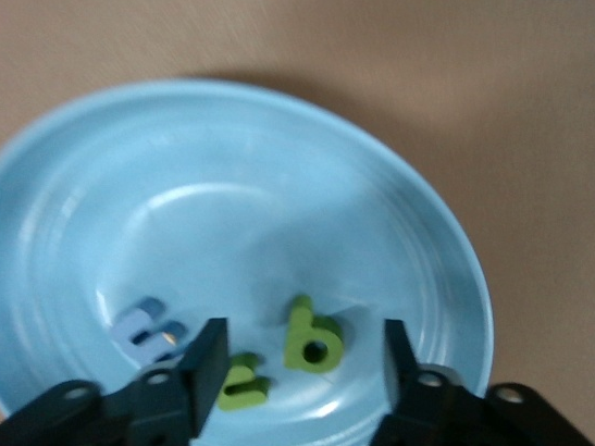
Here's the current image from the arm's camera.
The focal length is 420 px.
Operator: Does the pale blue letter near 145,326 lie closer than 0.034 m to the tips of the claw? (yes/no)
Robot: No.
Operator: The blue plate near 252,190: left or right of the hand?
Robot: Left.
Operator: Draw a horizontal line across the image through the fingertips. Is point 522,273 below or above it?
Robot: Above.
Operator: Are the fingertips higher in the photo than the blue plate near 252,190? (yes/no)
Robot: No.
